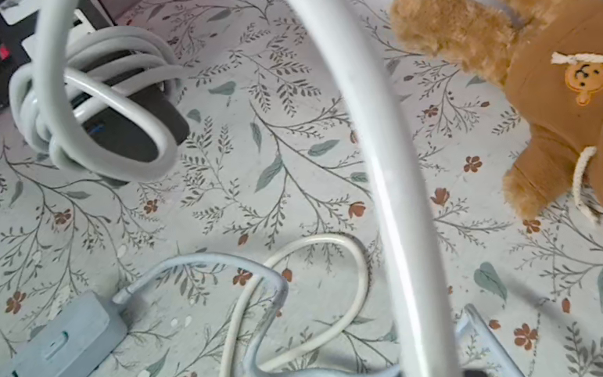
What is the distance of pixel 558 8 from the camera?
1.277 ft

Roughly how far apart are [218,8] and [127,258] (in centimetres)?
30.8

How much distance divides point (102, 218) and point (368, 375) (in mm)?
311

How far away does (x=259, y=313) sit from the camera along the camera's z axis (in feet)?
1.537

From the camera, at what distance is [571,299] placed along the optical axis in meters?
0.369

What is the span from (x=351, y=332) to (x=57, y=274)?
288 mm

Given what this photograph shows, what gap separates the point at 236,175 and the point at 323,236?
123mm

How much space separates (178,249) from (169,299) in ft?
0.141

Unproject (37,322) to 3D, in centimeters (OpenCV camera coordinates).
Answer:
(-21.3, 10.0, 54.8)

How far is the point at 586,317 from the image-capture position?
14.15 inches

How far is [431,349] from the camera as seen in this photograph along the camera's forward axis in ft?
0.211

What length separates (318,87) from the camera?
564 mm

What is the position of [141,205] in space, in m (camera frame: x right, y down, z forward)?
(-0.144, 0.010, 0.573)

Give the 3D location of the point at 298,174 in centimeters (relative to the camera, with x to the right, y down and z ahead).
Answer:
(0.2, -1.4, 52.0)

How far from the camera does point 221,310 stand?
1.583 feet

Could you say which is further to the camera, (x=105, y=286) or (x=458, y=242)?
(x=105, y=286)

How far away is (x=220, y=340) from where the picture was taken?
0.471m

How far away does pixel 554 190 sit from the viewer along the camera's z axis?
0.380 metres

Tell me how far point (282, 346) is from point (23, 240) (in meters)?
0.298
